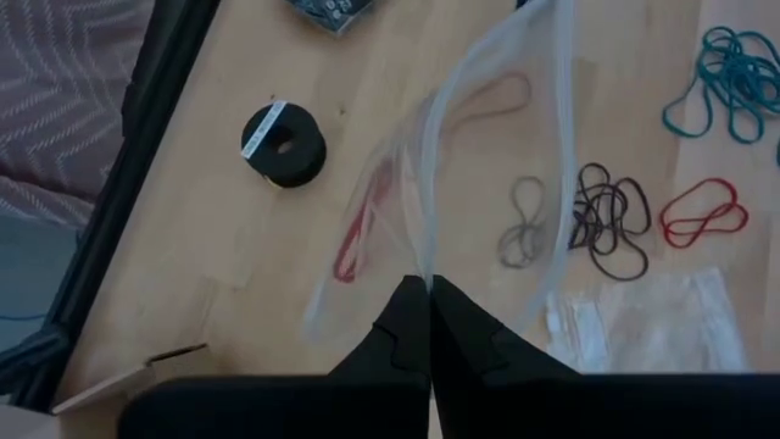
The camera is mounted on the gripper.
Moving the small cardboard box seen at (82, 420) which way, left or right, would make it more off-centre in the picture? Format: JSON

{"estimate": "left"}

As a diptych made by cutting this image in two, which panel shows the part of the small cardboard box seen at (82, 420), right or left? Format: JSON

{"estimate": "left"}

